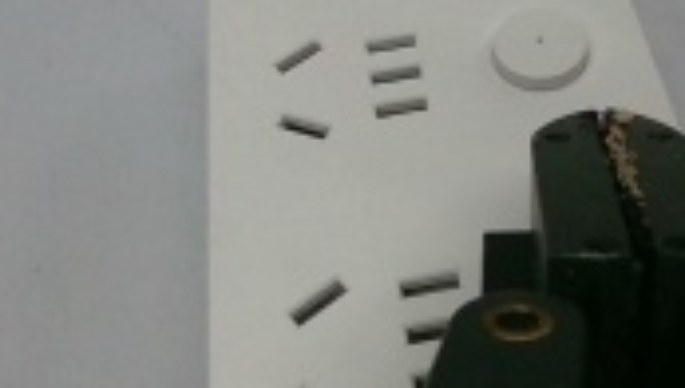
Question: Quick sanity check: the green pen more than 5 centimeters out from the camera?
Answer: no green pen in this image

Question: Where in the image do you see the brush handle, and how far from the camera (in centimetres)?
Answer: no brush handle visible

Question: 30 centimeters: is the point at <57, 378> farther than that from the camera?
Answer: no

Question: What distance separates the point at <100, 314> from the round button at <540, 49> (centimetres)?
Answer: 8.5 centimeters

